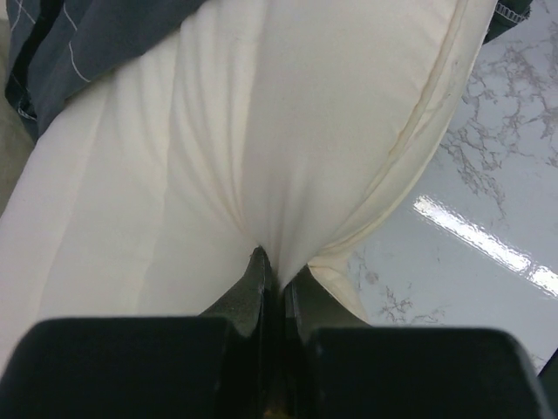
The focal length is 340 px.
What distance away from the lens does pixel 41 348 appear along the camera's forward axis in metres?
0.032

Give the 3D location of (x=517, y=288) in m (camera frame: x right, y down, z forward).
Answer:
(0.222, 0.073, 0.321)

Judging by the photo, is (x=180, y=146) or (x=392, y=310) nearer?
(x=180, y=146)

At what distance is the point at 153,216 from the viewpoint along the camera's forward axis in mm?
194

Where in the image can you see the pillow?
(261, 122)

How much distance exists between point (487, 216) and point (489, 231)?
0.015m

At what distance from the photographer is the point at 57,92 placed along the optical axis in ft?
0.656

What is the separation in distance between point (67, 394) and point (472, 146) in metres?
0.386

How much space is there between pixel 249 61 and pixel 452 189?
0.844ft

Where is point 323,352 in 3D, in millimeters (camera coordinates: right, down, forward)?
(4, 13, 32)

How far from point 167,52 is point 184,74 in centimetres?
2.1

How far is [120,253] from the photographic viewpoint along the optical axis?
0.638ft

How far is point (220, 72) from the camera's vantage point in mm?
182

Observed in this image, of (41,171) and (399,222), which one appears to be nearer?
(41,171)

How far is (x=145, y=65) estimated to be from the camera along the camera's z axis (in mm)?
200

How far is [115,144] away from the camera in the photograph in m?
0.201

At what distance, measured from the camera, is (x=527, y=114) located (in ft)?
1.099

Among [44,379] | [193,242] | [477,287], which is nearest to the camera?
[44,379]
